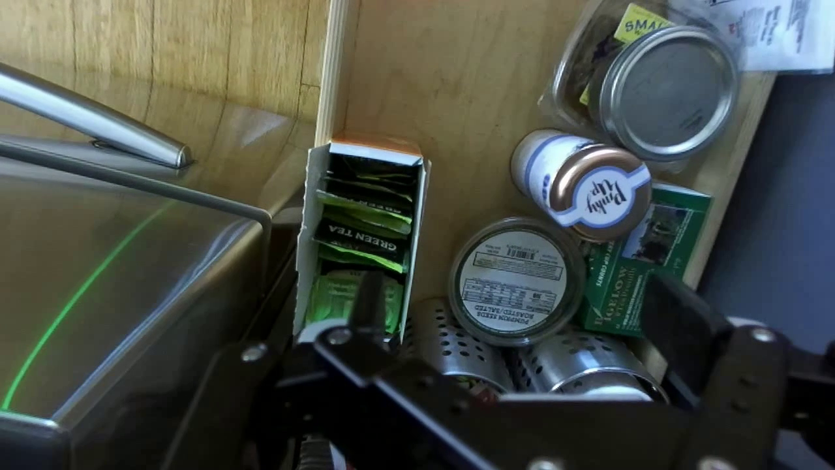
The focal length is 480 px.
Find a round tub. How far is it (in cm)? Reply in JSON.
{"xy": [515, 281], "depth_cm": 41.9}
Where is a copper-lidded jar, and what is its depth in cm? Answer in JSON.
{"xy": [606, 196], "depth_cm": 32.1}
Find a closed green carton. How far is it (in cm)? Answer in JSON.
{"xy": [625, 281], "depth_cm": 40.3}
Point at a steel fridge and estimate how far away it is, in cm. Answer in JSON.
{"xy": [131, 294], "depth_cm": 23.7}
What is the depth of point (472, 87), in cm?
42.8
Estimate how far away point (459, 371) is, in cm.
38.2
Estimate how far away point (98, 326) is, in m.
0.209
